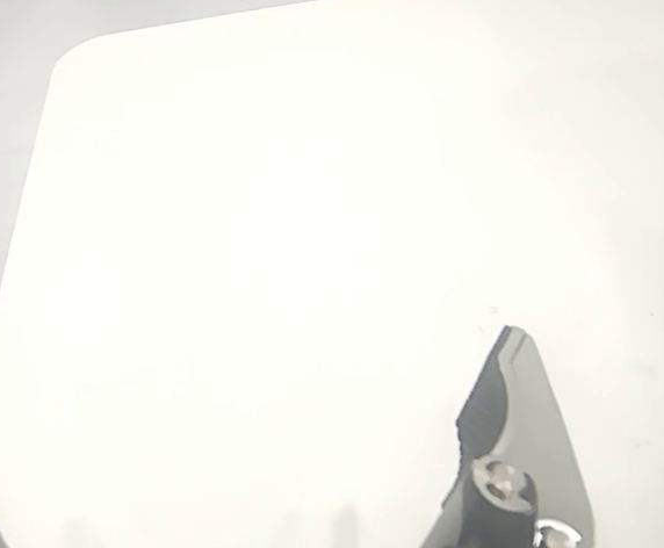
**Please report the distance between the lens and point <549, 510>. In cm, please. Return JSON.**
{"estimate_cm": 9.0}

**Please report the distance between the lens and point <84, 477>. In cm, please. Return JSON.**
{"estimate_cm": 26.8}

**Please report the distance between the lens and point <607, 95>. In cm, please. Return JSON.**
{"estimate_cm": 45.0}

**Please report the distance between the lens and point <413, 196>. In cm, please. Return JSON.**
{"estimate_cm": 38.9}

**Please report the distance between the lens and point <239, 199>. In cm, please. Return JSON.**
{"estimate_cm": 38.8}

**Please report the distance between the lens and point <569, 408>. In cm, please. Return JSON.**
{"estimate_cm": 30.1}

